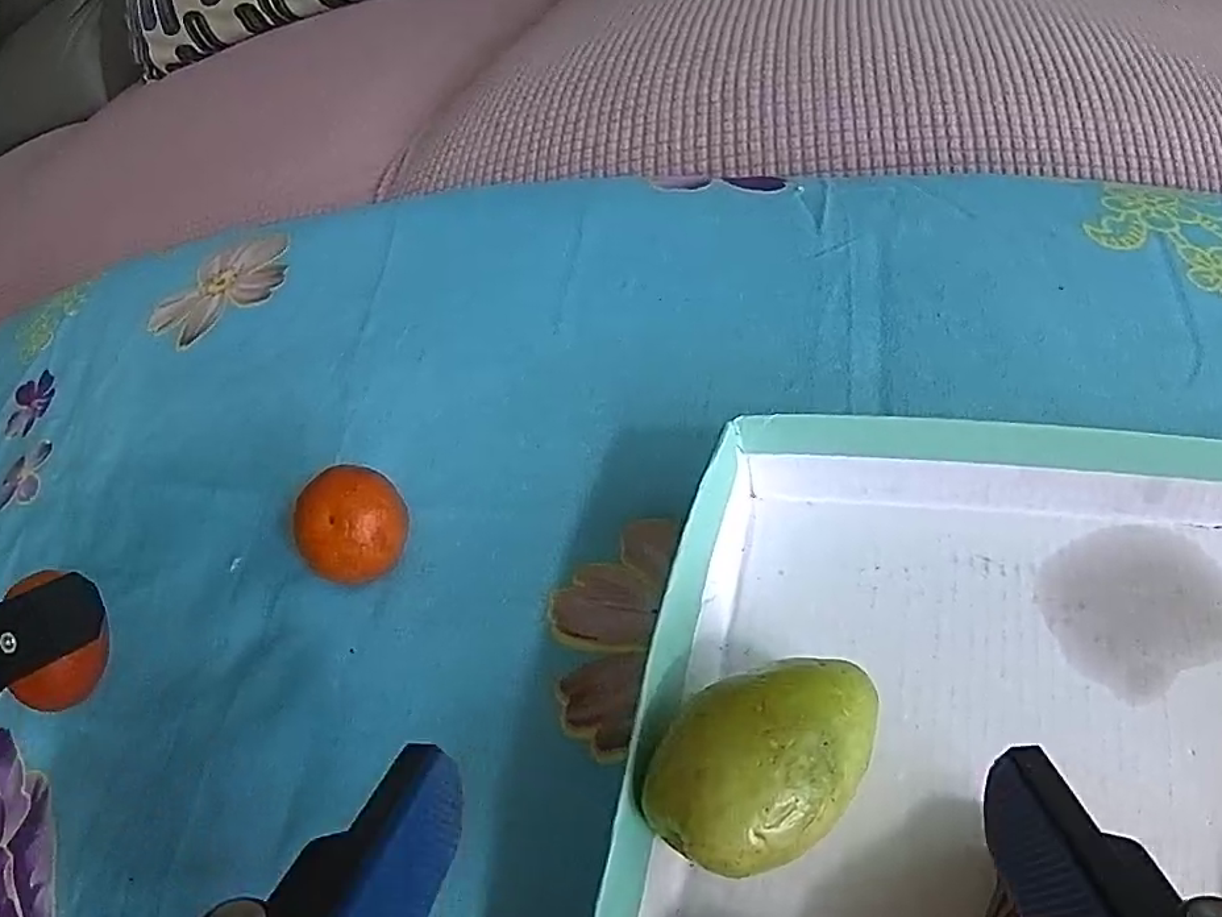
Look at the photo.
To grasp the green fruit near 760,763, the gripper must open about 1.5 inches.
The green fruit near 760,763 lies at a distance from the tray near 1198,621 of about 4.8 inches.
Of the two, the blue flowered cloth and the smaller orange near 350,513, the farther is the blue flowered cloth.
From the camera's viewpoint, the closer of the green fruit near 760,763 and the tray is the green fruit.
